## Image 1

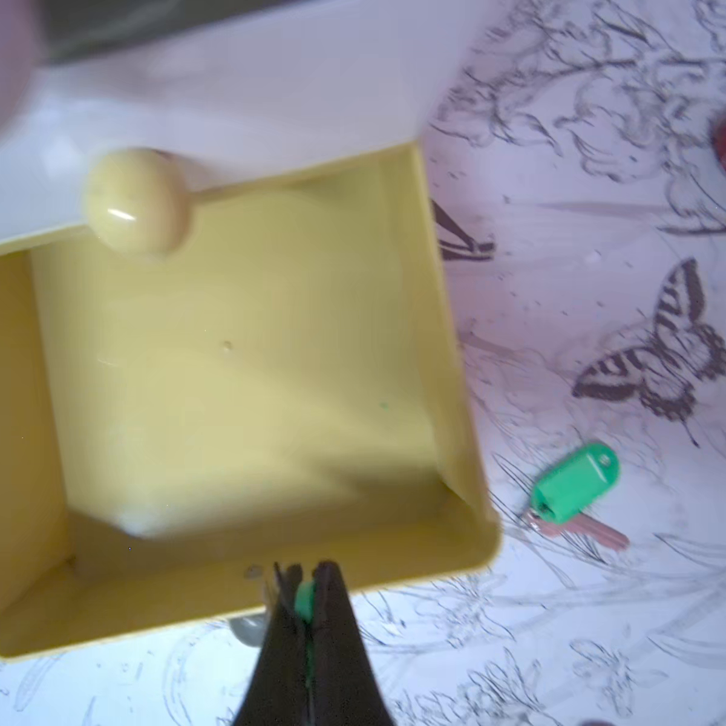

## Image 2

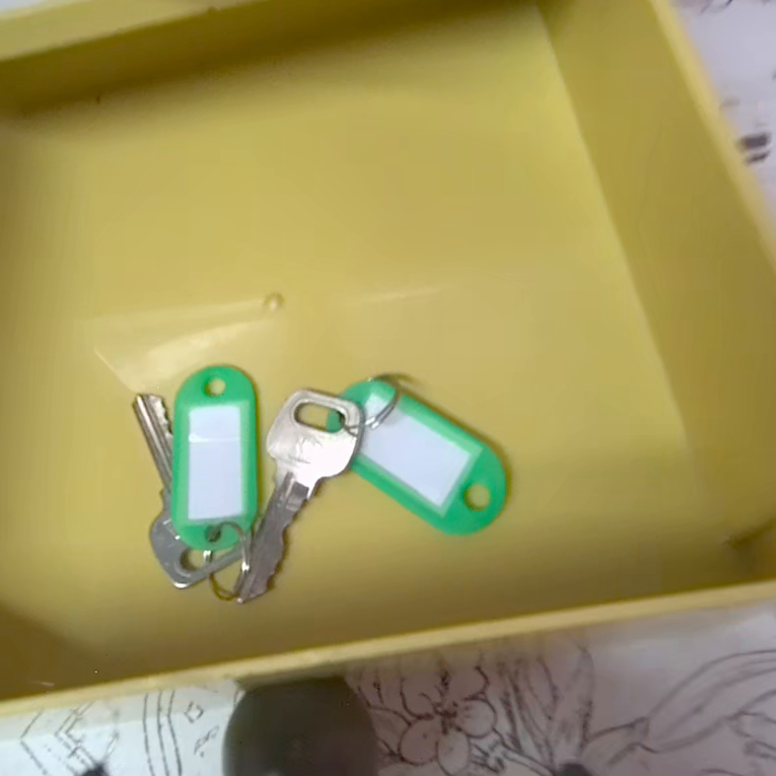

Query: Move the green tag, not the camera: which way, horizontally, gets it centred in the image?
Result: right
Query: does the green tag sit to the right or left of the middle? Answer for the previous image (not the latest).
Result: right
